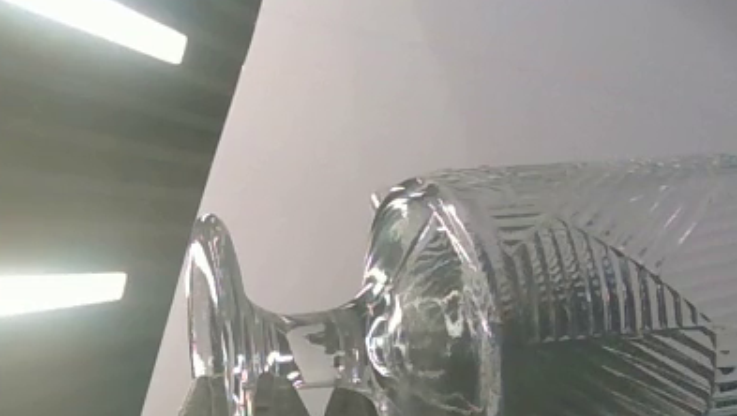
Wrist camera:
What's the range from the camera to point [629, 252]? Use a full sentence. The estimated depth of point [629, 252] from the camera is 149 mm.
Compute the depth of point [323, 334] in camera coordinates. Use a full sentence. The distance from the camera to point [323, 334] is 156 mm.
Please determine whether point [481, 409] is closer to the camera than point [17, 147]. yes
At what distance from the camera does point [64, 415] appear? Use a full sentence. The distance from the camera to point [64, 415] is 3377 mm.
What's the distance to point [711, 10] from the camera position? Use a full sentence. The camera sees point [711, 10] at a depth of 840 mm.
